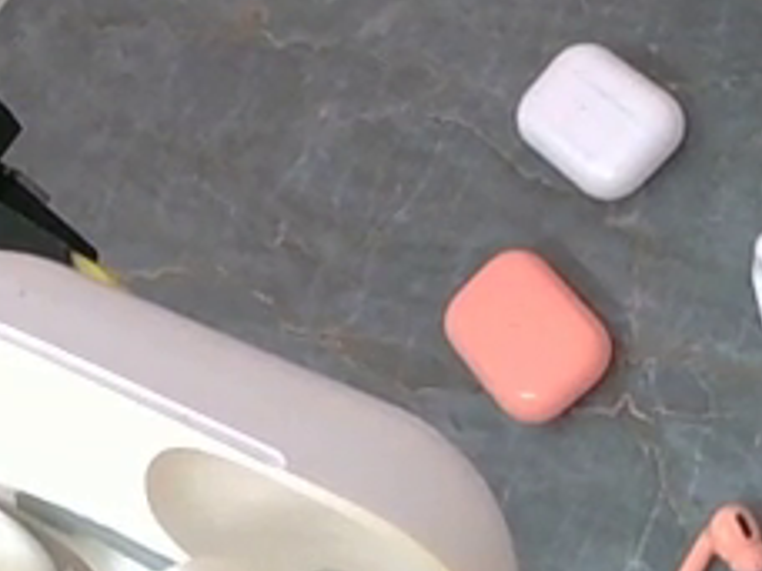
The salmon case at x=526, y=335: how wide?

2.4 in

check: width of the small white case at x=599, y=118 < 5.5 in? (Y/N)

Y

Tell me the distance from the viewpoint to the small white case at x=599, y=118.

18.2 in

